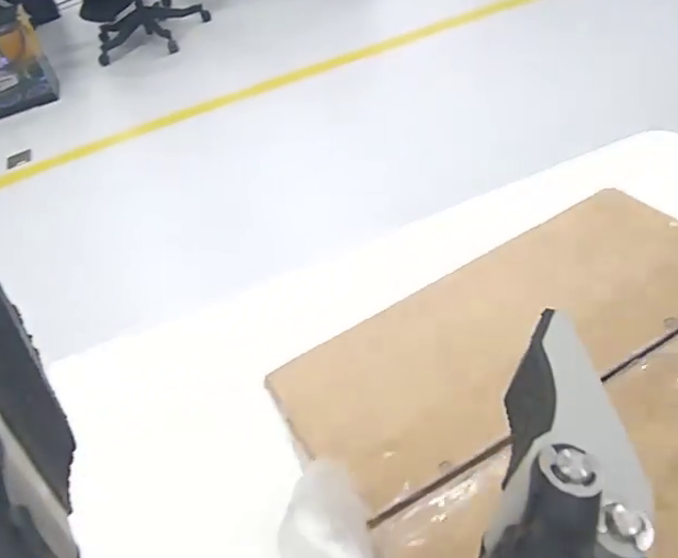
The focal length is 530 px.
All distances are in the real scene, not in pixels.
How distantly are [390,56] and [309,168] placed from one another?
0.843 metres

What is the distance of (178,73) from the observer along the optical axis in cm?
252.2

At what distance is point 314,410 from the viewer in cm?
32.6

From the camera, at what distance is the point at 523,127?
1.891m

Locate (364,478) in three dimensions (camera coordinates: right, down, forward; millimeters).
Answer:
(14, 111, 292)

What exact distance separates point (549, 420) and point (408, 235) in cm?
56.9

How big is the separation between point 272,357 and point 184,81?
7.384ft

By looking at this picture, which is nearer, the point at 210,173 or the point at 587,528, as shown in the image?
the point at 587,528

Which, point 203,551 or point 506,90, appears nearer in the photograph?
point 203,551

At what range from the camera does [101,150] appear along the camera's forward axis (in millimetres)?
2105

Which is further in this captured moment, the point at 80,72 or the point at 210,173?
the point at 80,72

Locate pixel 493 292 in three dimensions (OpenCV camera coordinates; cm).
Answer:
(10.6, 0.9, 37.7)

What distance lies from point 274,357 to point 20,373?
46.1 cm

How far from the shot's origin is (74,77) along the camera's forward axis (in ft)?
8.763

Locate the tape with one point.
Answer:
(321,516)

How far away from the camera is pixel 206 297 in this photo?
4.841 ft

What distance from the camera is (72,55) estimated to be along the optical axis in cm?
288.9

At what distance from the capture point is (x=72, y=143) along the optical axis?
2.185m
